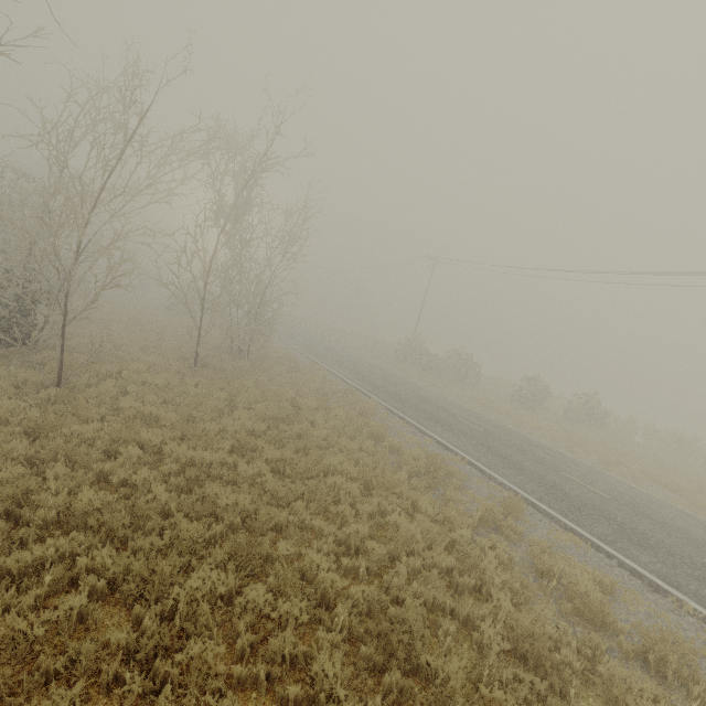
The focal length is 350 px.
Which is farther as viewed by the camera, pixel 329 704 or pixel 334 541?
pixel 334 541

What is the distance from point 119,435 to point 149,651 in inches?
222

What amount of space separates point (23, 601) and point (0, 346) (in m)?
13.0

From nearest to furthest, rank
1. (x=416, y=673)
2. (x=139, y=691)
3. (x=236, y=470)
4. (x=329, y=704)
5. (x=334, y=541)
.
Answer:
(x=139, y=691) → (x=329, y=704) → (x=416, y=673) → (x=334, y=541) → (x=236, y=470)

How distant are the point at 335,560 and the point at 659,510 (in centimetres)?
1240

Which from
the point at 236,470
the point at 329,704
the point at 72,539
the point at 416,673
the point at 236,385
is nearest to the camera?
the point at 329,704

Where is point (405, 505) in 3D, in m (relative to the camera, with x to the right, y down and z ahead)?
(1.34, 3.92, 9.05)

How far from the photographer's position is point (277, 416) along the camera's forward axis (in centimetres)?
1295

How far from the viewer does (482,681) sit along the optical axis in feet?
16.9

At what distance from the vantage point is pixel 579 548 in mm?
8836

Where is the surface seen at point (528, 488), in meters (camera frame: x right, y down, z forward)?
(5.86, 4.50, 11.76)

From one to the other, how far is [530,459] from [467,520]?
24.8ft

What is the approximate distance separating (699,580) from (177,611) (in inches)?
450

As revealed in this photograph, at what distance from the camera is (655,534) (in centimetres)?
1029

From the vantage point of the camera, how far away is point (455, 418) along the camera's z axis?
1859 centimetres

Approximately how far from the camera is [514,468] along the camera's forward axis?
13242mm

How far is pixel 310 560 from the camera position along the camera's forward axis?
6.12 metres

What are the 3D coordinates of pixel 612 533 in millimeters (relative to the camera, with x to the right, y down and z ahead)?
(7250, 5034, 9852)

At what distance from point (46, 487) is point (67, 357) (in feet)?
30.4

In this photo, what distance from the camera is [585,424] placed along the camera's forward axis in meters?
26.7

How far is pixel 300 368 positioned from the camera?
2192cm

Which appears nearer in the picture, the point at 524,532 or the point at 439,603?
the point at 439,603

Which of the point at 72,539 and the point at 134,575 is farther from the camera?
the point at 72,539
